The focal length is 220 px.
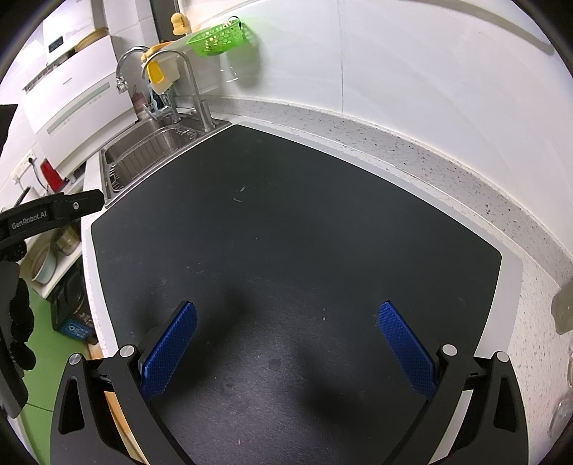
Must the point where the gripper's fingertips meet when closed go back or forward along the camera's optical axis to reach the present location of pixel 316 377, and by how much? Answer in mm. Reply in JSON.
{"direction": "forward", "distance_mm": 44}

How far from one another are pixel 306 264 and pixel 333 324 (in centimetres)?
7.6

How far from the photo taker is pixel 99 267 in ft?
0.92

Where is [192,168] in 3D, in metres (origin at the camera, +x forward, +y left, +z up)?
(0.407, 0.196, 0.152)

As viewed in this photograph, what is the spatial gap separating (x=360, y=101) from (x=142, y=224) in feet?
1.43

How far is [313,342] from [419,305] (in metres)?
0.12

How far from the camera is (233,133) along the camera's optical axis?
19.02 inches

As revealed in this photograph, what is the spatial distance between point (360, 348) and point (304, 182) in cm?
24.8

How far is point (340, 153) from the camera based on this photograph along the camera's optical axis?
0.38m

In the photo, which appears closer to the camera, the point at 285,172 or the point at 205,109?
the point at 285,172

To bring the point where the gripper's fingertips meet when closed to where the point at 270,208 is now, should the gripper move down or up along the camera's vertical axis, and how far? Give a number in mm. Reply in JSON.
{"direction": "up", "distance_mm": 84}

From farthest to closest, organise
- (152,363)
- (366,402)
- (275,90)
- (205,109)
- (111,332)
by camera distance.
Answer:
(205,109) → (275,90) → (111,332) → (366,402) → (152,363)

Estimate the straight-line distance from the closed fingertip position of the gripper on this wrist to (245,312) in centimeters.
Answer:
10.8

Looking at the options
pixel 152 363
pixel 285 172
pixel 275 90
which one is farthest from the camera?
pixel 275 90

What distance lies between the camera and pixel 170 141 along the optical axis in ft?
2.20

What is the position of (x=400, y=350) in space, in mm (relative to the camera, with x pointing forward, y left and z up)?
(82, -52, -49)

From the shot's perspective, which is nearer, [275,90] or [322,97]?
[322,97]

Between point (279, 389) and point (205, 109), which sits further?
point (205, 109)

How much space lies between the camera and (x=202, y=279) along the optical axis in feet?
0.82

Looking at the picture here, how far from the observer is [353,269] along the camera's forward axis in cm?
23.6

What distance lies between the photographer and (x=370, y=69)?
250 millimetres

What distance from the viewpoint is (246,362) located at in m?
0.19

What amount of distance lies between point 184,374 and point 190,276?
0.12 metres

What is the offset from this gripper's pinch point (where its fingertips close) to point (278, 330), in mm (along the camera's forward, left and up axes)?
(77, 11, -51)

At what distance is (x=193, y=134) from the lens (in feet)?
1.81

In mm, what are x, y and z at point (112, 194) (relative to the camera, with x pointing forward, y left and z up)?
(435, 463, 126)

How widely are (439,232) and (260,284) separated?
0.24 m
